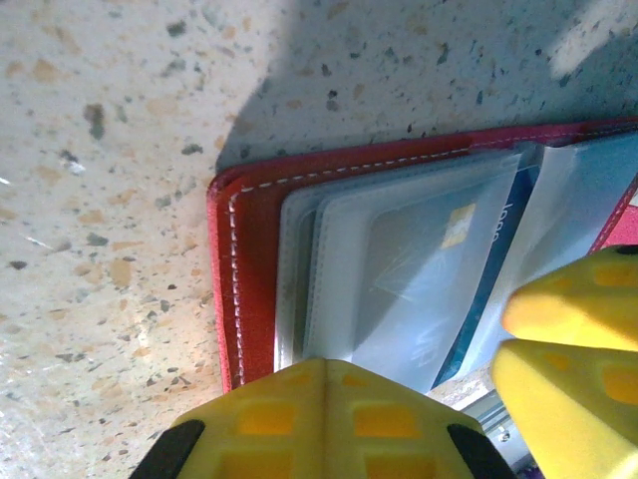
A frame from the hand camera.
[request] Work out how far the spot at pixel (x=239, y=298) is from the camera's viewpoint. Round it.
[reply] 7cm.
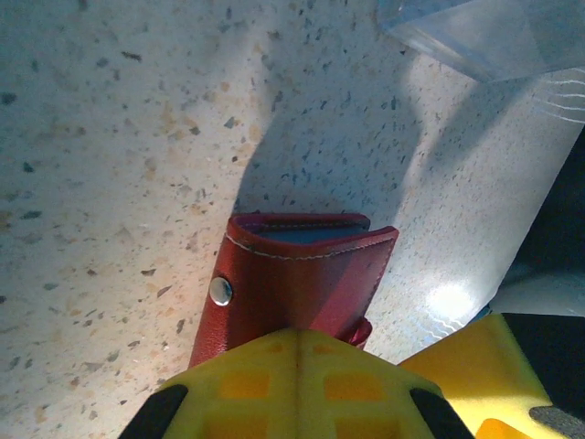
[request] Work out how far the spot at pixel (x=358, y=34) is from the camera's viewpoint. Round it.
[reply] 9cm.
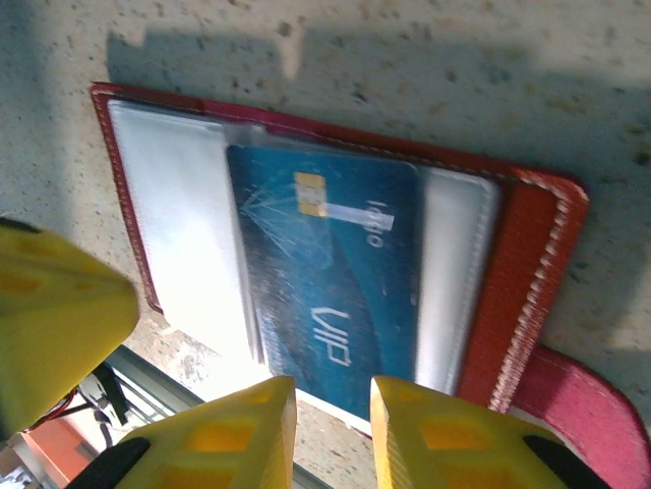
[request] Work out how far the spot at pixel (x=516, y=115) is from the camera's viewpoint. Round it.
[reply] 7cm.
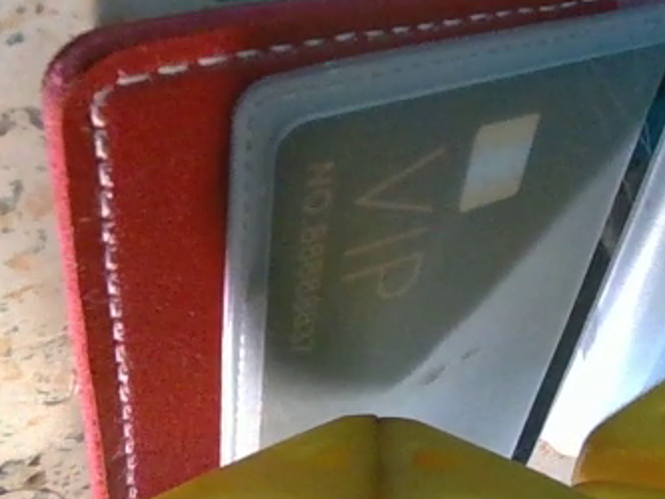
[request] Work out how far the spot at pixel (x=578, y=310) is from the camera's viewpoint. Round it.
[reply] 11cm.
